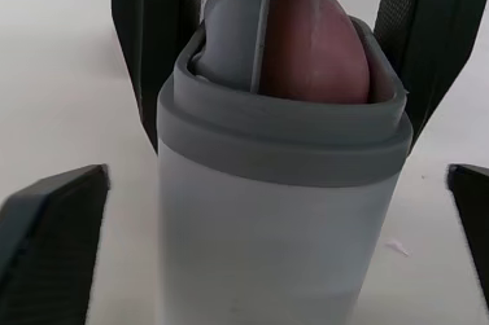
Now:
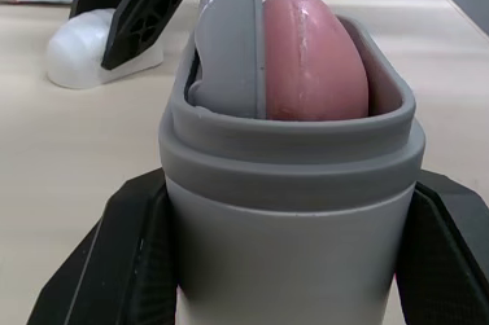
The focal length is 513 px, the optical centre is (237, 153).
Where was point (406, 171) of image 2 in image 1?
on the gripper
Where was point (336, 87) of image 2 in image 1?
moved
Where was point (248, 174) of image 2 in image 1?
moved
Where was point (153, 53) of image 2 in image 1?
hidden
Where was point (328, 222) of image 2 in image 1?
moved
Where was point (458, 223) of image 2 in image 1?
on the gripper
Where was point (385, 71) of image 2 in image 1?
on the gripper
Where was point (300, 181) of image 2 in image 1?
moved
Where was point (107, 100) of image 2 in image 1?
hidden
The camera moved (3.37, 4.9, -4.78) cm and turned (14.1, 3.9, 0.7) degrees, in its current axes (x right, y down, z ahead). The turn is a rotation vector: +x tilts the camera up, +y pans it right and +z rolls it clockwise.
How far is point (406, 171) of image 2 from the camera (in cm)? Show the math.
Same point in image 1: it moves with the camera, so can't triangulate
Estimated depth ≈ 7.3 cm
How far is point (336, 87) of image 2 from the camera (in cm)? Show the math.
Same point in image 1: it moved, so can't triangulate
Estimated depth ≈ 7.8 cm
